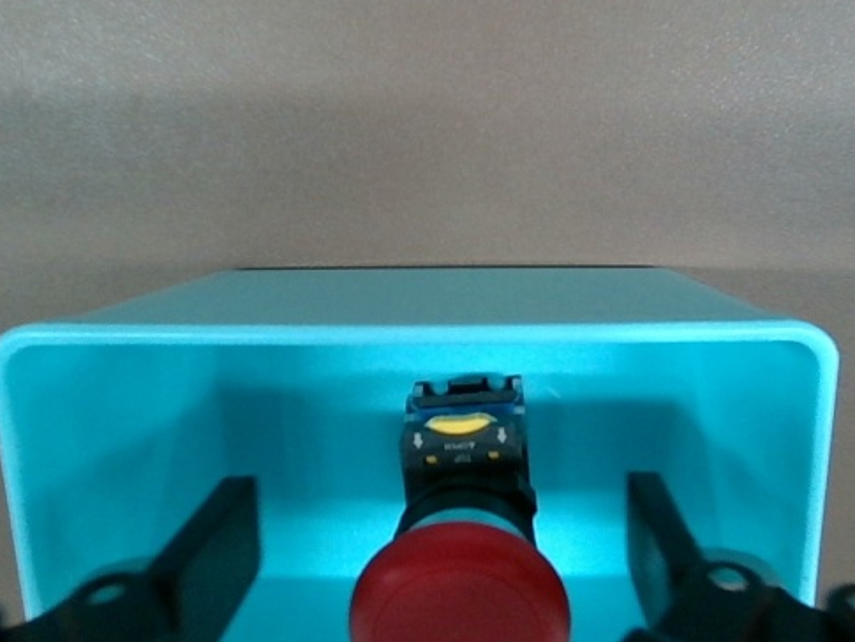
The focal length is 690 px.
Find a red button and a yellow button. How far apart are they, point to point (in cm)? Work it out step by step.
Red button: at (453, 586), depth ~ 11.8 cm
Yellow button: at (450, 424), depth ~ 15.6 cm
Difference across the image ~ 1.8 cm
Depth difference = 15.6 - 11.8 = 3.8 cm
Distance = sqrt(difference across the image**2 + depth difference**2) = sqrt(1.8**2 + 3.8**2) = 4.2 cm
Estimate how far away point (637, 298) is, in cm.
15.5
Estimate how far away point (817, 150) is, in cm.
18.4
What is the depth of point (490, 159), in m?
0.185
